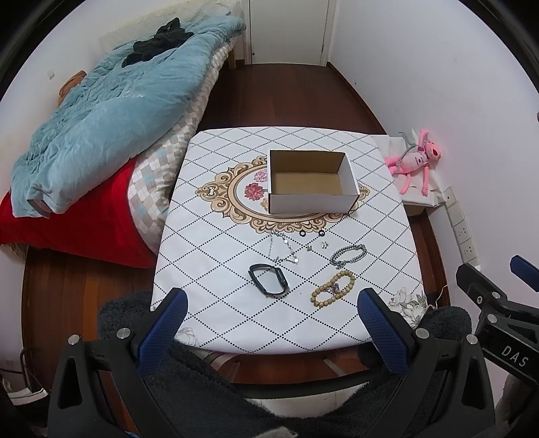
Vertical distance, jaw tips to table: 24.3 cm
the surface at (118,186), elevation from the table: 5.7 cm
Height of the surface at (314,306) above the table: 0.0 cm
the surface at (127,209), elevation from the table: 1.7 cm
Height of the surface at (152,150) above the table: 3.3 cm
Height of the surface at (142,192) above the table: 2.4 cm
